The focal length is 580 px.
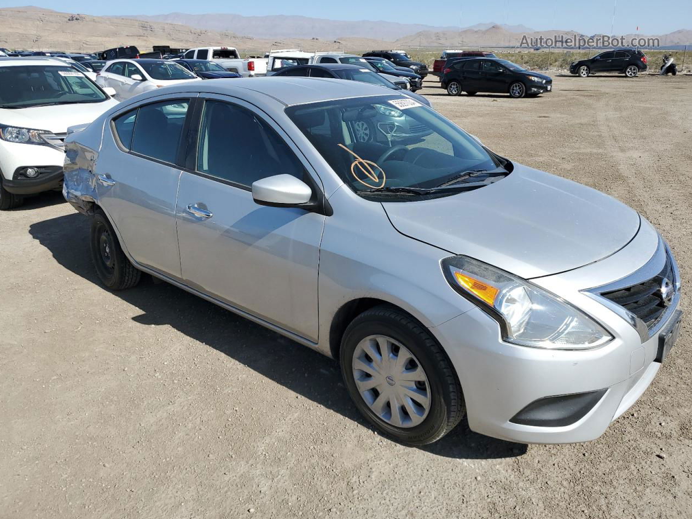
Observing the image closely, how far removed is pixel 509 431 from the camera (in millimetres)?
2614

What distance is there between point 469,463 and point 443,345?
0.72 m

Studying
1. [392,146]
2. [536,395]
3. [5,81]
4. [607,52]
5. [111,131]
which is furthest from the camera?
[607,52]

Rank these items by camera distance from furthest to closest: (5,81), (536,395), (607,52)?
(607,52) > (5,81) > (536,395)

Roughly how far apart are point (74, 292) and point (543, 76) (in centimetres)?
2083

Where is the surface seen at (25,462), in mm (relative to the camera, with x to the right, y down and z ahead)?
(-1660, 1054, 2984)

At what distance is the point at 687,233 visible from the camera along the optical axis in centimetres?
600

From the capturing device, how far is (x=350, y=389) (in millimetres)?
3175

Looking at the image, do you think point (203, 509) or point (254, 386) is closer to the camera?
point (203, 509)

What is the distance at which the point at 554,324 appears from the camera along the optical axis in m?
2.48

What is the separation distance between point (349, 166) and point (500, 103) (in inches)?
716

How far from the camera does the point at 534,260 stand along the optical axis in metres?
2.64

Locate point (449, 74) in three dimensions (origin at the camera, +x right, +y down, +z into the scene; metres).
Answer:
(4.15, -7.41, 23.01)

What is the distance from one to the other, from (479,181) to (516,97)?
20.1m

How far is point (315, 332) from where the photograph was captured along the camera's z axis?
328 centimetres

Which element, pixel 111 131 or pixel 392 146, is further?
pixel 111 131

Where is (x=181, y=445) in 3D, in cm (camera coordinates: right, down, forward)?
(-88, 100, 309)

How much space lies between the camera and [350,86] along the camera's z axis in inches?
158

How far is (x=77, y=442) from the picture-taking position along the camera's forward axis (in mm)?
3129

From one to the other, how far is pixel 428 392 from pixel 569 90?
2494 cm

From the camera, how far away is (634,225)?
3283 mm

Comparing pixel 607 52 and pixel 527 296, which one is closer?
pixel 527 296

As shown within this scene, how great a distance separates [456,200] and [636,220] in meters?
1.12
